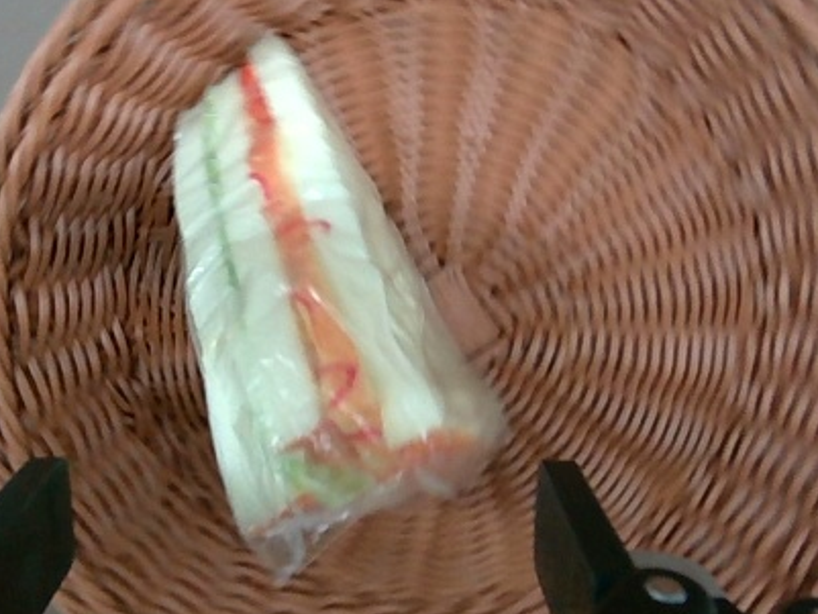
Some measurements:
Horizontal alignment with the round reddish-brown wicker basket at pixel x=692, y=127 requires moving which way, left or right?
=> right
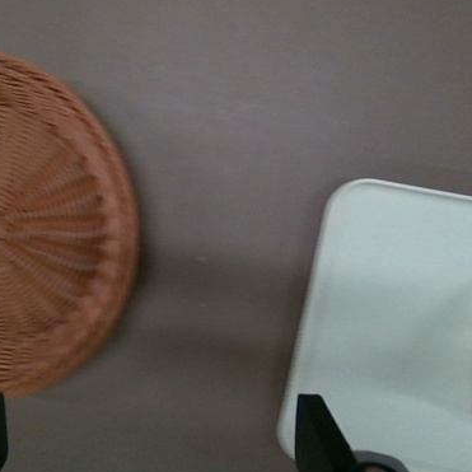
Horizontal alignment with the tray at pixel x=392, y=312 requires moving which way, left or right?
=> right
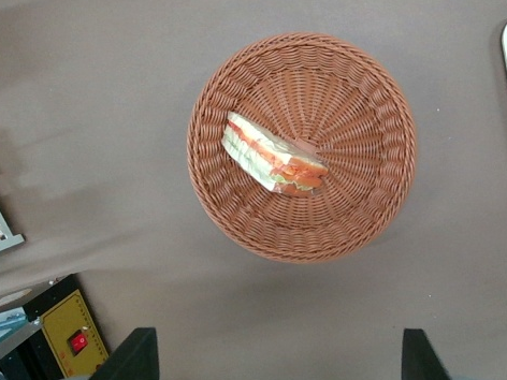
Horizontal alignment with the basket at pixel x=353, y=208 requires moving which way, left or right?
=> right
